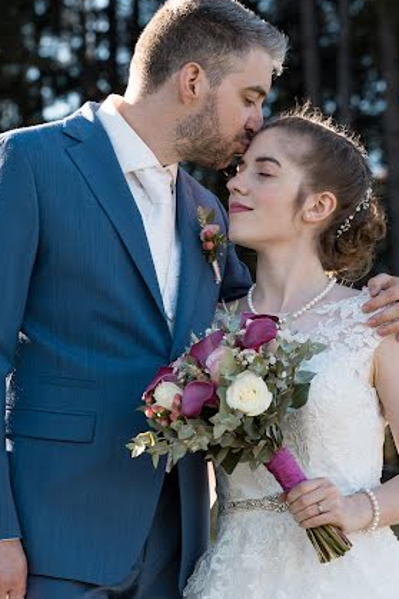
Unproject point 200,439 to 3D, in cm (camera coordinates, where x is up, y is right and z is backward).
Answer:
(-31, 0, -272)

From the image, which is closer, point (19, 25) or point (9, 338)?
point (9, 338)

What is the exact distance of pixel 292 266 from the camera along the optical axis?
3.44m

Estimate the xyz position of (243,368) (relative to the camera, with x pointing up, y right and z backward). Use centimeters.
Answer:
(-15, 10, -275)

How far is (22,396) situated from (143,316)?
352 millimetres

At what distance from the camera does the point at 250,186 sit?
10.9 ft

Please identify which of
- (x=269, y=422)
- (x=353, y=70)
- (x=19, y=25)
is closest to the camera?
(x=269, y=422)

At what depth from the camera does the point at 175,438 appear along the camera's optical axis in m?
2.75

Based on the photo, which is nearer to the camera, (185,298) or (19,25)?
(185,298)

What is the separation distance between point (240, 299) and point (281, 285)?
0.17 metres

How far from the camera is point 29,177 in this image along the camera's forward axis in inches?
115

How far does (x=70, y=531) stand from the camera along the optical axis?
114 inches

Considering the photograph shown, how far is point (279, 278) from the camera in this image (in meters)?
3.44

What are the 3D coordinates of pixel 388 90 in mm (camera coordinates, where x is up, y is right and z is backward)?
(2710, 2450, -15912)

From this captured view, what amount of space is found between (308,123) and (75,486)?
122 cm

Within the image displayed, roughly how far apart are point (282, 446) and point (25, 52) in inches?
548

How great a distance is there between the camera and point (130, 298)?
2.99 meters

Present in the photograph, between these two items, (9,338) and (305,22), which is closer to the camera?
(9,338)

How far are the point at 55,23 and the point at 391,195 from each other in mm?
6799

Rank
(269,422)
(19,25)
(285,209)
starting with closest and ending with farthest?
(269,422), (285,209), (19,25)

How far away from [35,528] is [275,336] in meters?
0.72

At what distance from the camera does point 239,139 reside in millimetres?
3341

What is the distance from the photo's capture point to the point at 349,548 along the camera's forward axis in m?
2.90
